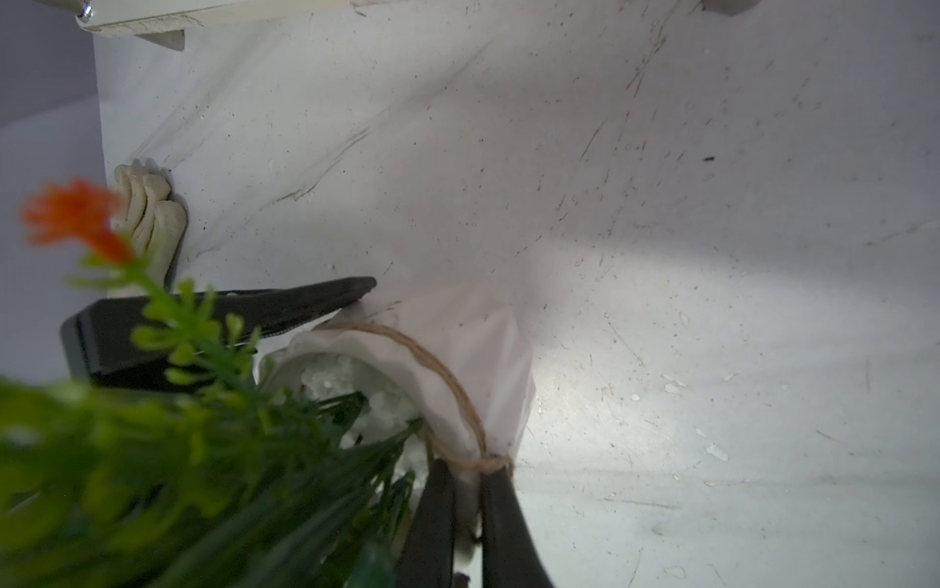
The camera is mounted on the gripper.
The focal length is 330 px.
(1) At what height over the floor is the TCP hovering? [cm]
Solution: 12.1
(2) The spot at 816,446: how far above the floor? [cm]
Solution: 0.0
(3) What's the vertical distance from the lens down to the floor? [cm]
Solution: 19.9
